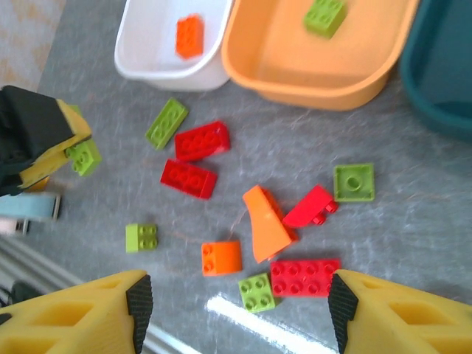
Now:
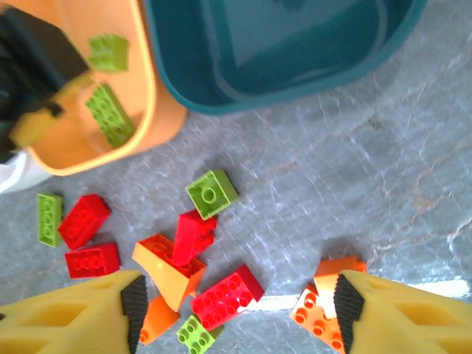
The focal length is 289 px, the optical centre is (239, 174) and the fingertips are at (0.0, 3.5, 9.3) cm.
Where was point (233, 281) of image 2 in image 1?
[332, 266]
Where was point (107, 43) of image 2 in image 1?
[335, 6]
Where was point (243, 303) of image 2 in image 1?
[327, 290]
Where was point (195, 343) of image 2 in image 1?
[251, 299]
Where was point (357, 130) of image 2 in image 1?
out of view
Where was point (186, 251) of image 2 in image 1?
[305, 217]
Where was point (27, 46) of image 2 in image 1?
out of view
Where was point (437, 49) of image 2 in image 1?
out of view
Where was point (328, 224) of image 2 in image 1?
[449, 268]
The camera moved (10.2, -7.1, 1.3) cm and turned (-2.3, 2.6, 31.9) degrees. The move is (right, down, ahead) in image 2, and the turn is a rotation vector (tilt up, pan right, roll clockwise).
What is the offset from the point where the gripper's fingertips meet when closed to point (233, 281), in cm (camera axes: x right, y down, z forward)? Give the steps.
Match in image 1: (332, 266)
Lens distortion: small
Corrected for the turn = (332, 266) rotated by (2.3, -2.6, -31.9) degrees = (348, 195)
Parallax in x = 348 - 233 = 115 px
Pixels from centre = 348 - 239 = 109 px
Depth = (focal length * move right - pixels from centre * move ahead) / parallax = (289 * 10.2 - 109 * 1.3) / 115 = (2947.8 - 141.7) / 115 = 2806.1 / 115 = 24.4 cm
Right of the camera = (x - centre x) * depth / focal length = (233 - 239) * 24.4 / 289 = -0.5 cm
Down from the camera = (y - centre y) * depth / focal length = (281 - 174) * 24.4 / 289 = 9.0 cm
From the fingertips = (right, down, depth) - fingertips = (-0.5, 9.0, 24.4) - (0.0, 3.5, 9.3) = (-0.5, 5.5, 15.1) cm
Between the fingers? no
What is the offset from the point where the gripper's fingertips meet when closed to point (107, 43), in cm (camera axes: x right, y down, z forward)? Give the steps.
Match in image 1: (335, 6)
Lens distortion: small
Corrected for the turn = (335, 6) rotated by (2.3, -2.6, -31.9) degrees = (216, -31)
Parallax in x = 216 - 107 = 109 px
Pixels from centre = 216 - 239 = -23 px
Depth = (focal length * move right - pixels from centre * move ahead) / parallax = (289 * 10.2 - (-23) * 1.3) / 109 = (2947.8 - (-29.9)) / 109 = 2977.7 / 109 = 27.3 cm
Right of the camera: about -12.6 cm
Down from the camera: about -12.6 cm
From the fingertips = (right, down, depth) - fingertips = (-12.6, -12.6, 27.3) - (0.0, 3.5, 9.3) = (-12.6, -16.1, 18.0) cm
Between the fingers? no
